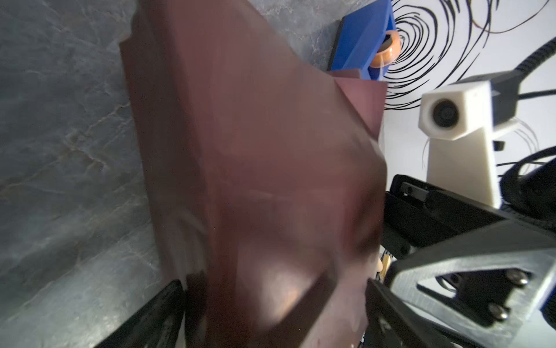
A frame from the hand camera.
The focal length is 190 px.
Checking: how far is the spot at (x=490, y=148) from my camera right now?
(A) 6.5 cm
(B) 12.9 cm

B

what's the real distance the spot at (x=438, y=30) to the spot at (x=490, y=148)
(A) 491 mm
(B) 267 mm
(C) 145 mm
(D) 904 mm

A

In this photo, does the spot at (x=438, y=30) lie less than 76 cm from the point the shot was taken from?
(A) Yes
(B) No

A

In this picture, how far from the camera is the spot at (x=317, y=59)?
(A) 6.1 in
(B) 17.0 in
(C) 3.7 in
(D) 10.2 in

D

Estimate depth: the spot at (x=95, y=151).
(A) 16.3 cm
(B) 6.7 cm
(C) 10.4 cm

C

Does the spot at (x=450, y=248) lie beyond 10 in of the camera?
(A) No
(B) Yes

A

